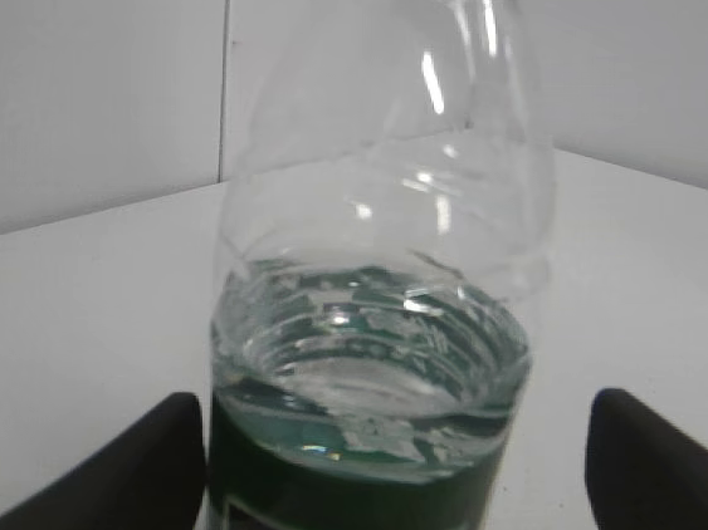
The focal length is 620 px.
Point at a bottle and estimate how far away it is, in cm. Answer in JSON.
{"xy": [387, 212], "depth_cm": 42.8}
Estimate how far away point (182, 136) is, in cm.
39.4
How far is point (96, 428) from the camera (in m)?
0.204
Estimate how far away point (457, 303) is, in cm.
32.1
